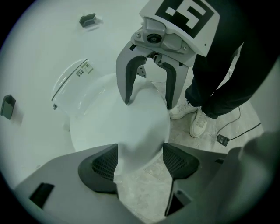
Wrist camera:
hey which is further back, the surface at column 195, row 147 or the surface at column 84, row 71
surface at column 195, row 147

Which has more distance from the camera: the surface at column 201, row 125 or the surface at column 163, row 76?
surface at column 163, row 76

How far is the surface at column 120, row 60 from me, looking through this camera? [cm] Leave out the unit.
9.7

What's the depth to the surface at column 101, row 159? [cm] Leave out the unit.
4.8

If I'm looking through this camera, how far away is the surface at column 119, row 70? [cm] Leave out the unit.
10.8

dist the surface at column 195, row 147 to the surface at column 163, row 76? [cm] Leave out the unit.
84.3

